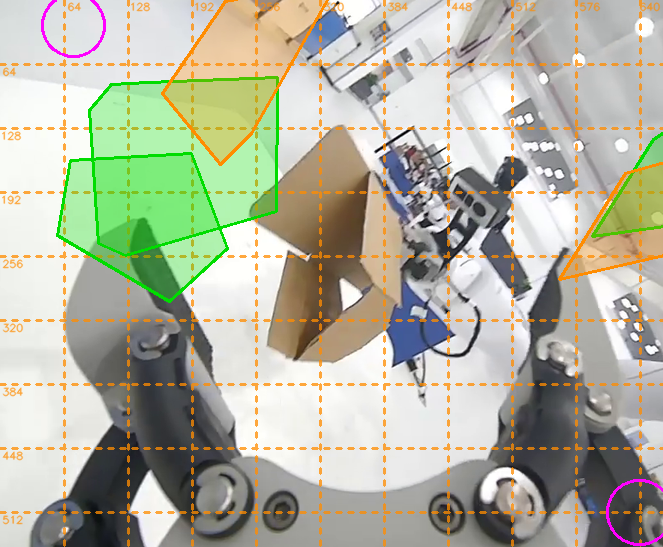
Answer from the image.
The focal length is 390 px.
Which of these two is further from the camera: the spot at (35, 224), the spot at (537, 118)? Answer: The spot at (537, 118).
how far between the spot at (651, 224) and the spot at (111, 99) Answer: 37.6 ft.
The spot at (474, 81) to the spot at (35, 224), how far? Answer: 31.1 ft.
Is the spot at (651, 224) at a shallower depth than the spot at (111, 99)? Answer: No.
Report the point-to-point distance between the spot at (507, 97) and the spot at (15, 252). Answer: 32.6 ft.
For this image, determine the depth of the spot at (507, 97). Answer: 27.3 ft.
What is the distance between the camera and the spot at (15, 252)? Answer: 0.9 ft.
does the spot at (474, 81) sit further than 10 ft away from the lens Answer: Yes.
